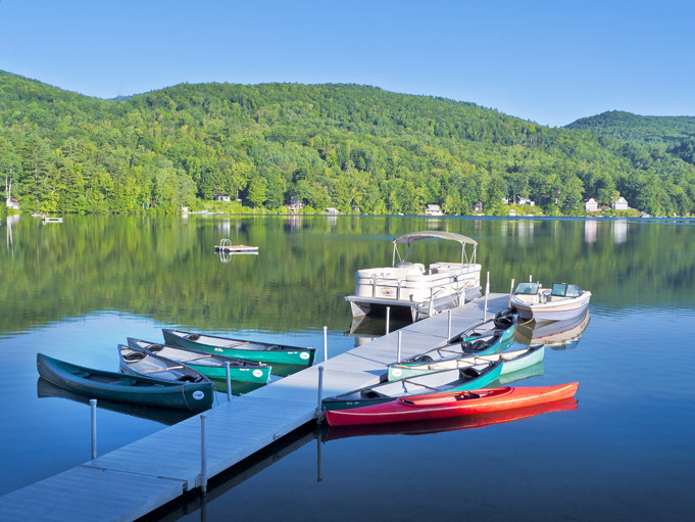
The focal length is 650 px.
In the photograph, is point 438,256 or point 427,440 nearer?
point 427,440

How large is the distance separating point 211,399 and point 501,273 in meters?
33.8

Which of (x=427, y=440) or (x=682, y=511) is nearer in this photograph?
(x=682, y=511)

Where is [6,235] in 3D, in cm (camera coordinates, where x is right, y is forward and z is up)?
(-3814, 7343, 285)

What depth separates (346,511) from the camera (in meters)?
10.7

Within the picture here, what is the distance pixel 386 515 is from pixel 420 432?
383 centimetres

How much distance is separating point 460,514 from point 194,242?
6108 cm

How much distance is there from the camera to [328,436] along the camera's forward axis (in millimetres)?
13847

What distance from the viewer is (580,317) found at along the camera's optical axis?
28295mm

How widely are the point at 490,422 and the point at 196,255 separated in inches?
1693

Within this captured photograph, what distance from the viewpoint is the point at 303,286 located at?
37.7 meters

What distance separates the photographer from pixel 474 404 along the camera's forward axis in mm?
14833

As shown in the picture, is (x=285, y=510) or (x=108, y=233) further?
(x=108, y=233)

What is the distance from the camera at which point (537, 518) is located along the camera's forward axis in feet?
34.3

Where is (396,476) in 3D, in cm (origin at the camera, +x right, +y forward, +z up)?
(91, 1201, -400)

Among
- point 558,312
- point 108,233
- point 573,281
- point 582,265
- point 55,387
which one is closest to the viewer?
point 55,387

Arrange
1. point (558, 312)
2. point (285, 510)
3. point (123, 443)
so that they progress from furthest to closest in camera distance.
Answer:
point (558, 312), point (123, 443), point (285, 510)

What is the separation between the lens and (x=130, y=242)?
65.6 metres

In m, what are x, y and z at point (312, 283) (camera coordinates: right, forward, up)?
(-2.07, 38.93, -1.35)

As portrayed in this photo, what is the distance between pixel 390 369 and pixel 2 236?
6798 cm

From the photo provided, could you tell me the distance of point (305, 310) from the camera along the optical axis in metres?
30.1

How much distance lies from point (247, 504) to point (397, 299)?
17.0 meters

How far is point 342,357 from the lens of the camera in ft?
62.3
